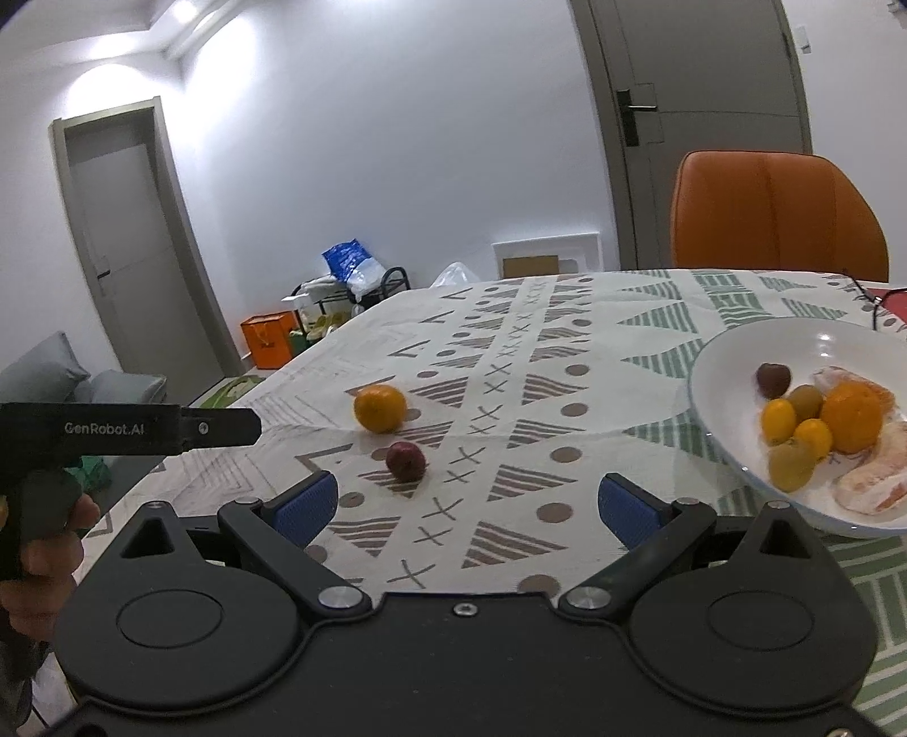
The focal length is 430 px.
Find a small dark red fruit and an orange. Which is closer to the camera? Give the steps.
Small dark red fruit: pixel (404, 459), depth ≈ 25.0 cm
Orange: pixel (379, 407), depth ≈ 29.7 cm
Compare the depths: 25.0 < 29.7
Closer to the camera: small dark red fruit
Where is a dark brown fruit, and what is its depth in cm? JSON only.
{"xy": [772, 377], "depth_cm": 22.1}
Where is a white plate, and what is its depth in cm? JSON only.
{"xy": [725, 402], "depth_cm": 21.8}
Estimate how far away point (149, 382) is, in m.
1.25
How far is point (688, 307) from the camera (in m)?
0.38
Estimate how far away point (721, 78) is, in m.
1.07
